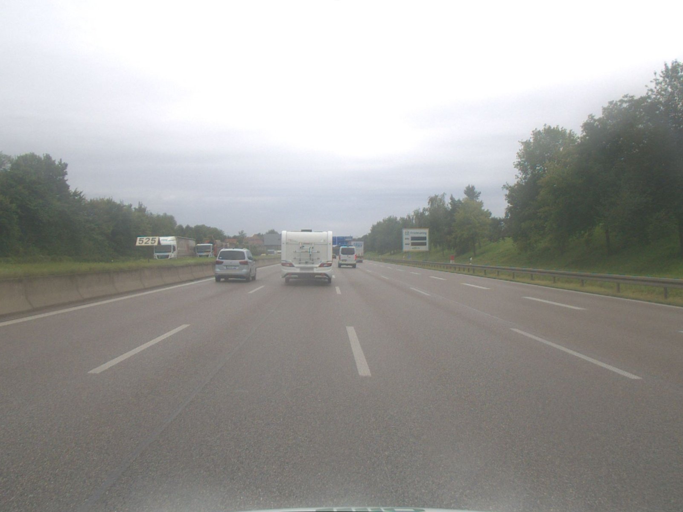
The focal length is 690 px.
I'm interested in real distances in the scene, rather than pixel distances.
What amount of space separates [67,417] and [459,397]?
398 cm

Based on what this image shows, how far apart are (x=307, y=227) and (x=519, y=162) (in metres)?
42.5

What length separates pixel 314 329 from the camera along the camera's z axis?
1368 centimetres

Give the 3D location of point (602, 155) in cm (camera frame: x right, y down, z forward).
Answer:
(2073, -761, 5499)

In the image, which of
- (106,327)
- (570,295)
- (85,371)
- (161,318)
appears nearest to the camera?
(85,371)

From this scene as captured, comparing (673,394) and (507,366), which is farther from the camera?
(507,366)

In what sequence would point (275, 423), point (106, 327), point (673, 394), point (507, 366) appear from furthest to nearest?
point (106, 327) → point (507, 366) → point (673, 394) → point (275, 423)

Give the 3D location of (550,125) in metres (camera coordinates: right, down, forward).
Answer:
(21.51, -12.80, 71.16)

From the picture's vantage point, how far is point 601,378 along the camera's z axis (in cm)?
884

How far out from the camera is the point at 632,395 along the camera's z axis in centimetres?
769

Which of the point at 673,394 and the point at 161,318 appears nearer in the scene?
the point at 673,394

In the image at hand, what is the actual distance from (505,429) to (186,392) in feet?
11.4

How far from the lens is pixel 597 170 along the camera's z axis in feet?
177

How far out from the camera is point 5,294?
15.9 m

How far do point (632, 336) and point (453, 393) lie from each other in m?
7.26

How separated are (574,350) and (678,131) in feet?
134

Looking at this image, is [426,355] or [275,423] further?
[426,355]

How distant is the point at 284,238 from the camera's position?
104ft

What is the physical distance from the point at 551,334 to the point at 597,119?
47196 millimetres

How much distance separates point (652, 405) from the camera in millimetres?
7208

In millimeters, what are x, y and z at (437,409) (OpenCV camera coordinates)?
(960, 1465, 6924)

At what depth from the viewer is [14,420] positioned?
621 cm

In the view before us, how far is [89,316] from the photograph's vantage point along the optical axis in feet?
52.0
